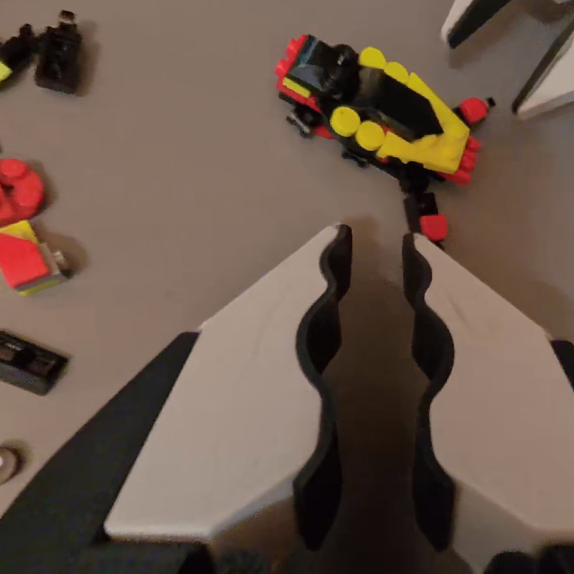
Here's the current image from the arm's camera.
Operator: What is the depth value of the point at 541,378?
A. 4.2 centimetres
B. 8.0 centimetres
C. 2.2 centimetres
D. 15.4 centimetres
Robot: B
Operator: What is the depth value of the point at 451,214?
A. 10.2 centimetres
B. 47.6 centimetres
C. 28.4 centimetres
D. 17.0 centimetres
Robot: D
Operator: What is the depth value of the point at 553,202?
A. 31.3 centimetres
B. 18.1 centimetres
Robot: B
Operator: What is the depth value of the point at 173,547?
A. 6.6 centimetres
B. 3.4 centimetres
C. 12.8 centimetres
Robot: A
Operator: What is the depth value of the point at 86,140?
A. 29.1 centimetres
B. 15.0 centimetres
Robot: B
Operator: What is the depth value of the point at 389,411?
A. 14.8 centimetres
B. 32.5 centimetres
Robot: A
